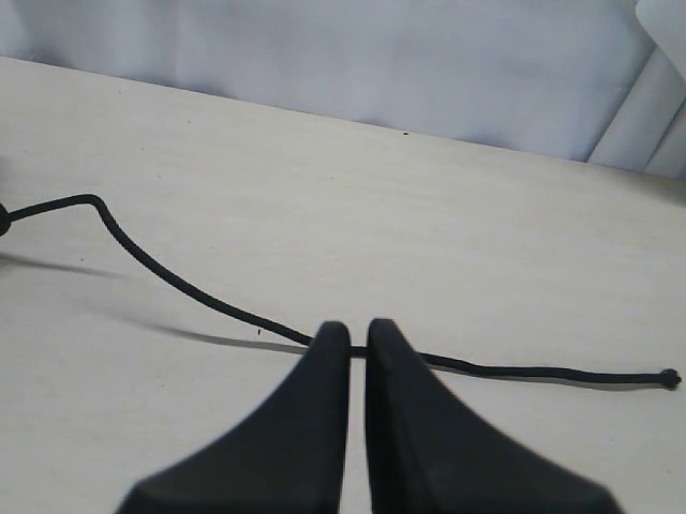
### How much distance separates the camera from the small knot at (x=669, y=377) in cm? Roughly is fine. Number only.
41

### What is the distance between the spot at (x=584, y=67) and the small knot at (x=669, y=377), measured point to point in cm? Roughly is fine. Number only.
40

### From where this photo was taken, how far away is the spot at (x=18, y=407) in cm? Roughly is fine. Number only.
28

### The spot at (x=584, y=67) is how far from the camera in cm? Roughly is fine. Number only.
66

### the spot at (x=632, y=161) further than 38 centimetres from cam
yes

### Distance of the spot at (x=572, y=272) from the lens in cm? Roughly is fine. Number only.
51

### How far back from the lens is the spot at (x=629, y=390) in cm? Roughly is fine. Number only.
40

